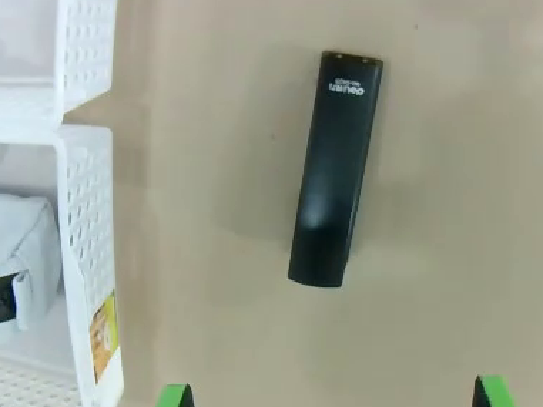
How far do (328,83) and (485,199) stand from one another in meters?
0.12

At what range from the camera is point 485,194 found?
274 millimetres

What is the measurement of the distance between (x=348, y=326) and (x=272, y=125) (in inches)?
5.17

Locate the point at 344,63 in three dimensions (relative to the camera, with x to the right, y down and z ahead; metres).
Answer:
(0.033, -0.067, 0.237)

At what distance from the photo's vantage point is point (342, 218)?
9.51 inches

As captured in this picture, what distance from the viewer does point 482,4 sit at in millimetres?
244

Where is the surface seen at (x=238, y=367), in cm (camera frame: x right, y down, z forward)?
(-2.3, 11.0, 33.5)

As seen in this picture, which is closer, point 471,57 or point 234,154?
point 471,57

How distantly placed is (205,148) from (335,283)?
0.355 feet

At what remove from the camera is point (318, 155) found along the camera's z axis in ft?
0.79

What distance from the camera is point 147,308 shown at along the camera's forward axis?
332 mm

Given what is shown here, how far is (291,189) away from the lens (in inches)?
11.53

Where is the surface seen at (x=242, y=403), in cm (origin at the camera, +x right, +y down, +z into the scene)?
(-2.2, 14.0, 34.5)

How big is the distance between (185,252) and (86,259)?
64 mm

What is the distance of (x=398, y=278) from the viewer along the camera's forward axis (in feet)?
0.98

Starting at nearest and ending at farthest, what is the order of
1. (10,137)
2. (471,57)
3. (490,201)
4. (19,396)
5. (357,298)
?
1. (10,137)
2. (471,57)
3. (490,201)
4. (357,298)
5. (19,396)

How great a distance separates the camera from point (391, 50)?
26.1cm

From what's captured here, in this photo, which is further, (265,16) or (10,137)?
(265,16)

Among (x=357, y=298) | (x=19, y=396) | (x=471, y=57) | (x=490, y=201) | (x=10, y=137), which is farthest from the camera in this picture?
(x=19, y=396)

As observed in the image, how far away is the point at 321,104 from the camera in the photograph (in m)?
0.24

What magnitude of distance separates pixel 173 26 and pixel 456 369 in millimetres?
274

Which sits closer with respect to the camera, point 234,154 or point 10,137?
point 10,137

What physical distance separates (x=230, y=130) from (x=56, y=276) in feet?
0.48
